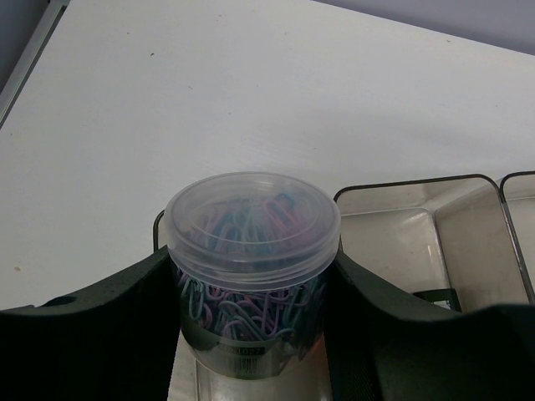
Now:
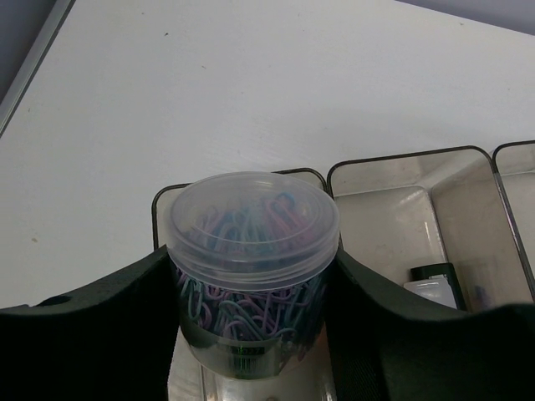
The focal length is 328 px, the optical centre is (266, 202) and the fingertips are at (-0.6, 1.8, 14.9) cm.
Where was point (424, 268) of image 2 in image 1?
[426, 293]
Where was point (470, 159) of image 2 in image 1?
[476, 186]
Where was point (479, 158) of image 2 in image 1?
[485, 185]
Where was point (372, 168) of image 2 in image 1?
[377, 192]
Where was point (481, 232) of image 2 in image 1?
[484, 258]
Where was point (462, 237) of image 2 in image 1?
[466, 262]
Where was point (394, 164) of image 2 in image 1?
[400, 190]
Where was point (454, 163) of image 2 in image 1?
[459, 189]
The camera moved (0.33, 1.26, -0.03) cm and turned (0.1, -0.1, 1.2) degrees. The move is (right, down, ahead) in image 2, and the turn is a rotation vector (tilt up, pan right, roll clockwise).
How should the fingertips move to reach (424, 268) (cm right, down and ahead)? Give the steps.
Same point in image 1: (426, 293)
Lens distortion: small
Without the rotation = (426, 293) rotated by (-0.1, 0.1, -1.2) degrees = (429, 290)
Parallax in y = 290 − 268 = 22 px
Pixels from centre = 290 − 202 = 88 px
Depth = (focal length × move down − pixels from centre × move ahead) / parallax = (328 × 1.26 − 88 × (-0.03)) / 22 = (413.28 − (-2.64)) / 22 = 415.92 / 22 = 18.9 cm
Right of the camera = (x − centre x) × depth / focal length = (424 − 266) × 18.9 / 328 = 9.1 cm
Down from the camera = (y − centre y) × depth / focal length = (268 − 202) × 18.9 / 328 = 3.8 cm
Offset = (right, down, depth) − fingertips = (9.1, 3.8, 18.9) − (-0.6, 1.8, 14.9) = (9.7, 2.0, 4.0) cm
Between the fingers? no
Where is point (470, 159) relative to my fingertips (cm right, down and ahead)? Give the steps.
Same point in image 1: (476, 186)
Lens distortion: small
Without the rotation = (476, 186) rotated by (-0.1, 0.1, -1.2) degrees = (476, 182)
Parallax in y = 182 − 159 = 23 px
Pixels from centre = 182 − 202 = -20 px
Depth = (focal length × move down − pixels from centre × move ahead) / parallax = (328 × 1.26 − (-20) × (-0.03)) / 23 = (413.28 − 0.6) / 23 = 412.68 / 23 = 17.9 cm
Right of the camera ≈ 11.3 cm
Down from the camera ≈ -2.4 cm
Offset = (right, down, depth) − fingertips = (11.3, -2.4, 17.9) − (-0.6, 1.8, 14.9) = (11.9, -4.2, 3.0) cm
Between the fingers? no
